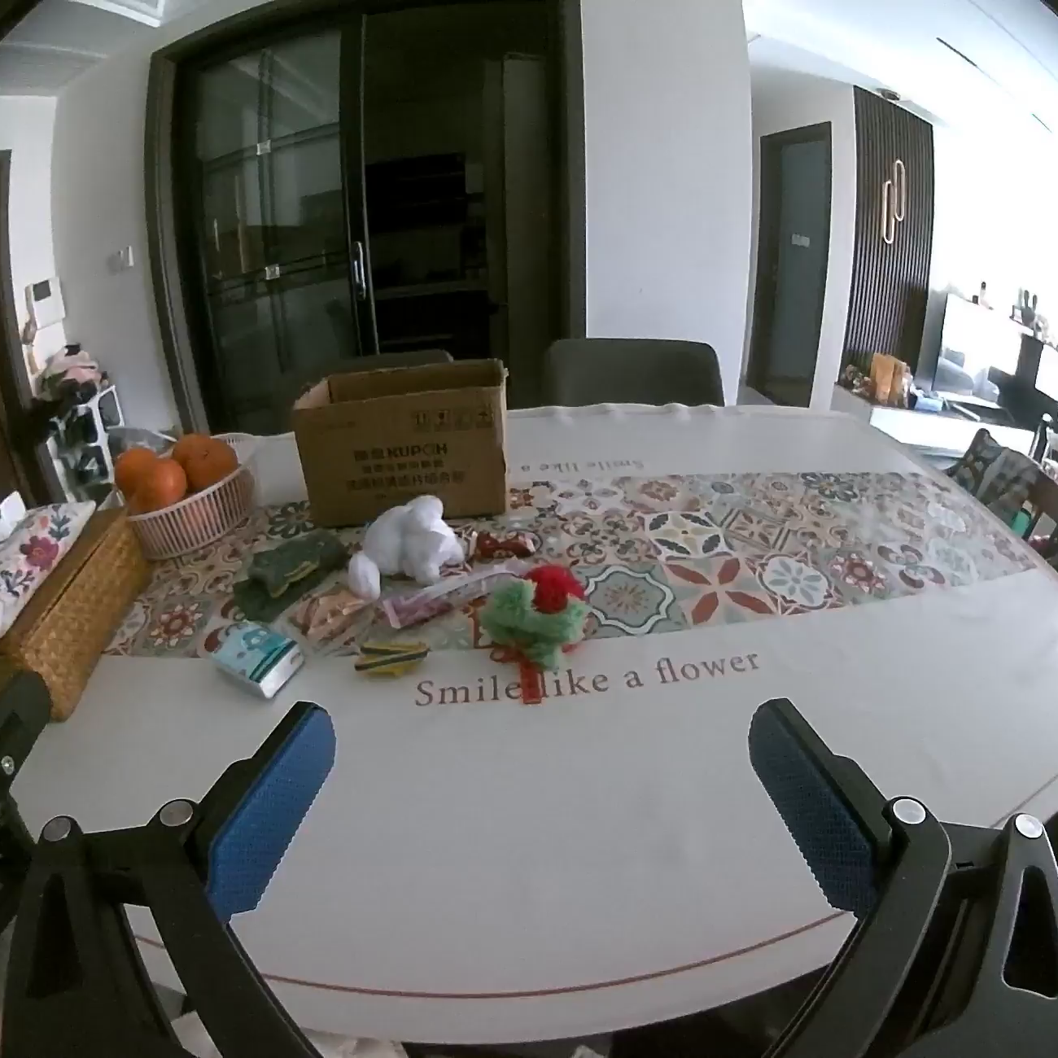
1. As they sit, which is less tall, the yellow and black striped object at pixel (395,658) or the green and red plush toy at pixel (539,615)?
The yellow and black striped object
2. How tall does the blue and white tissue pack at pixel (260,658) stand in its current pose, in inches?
1.1 inches
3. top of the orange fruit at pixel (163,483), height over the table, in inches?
4.6 inches
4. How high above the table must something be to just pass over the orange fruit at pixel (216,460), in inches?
4.3 inches
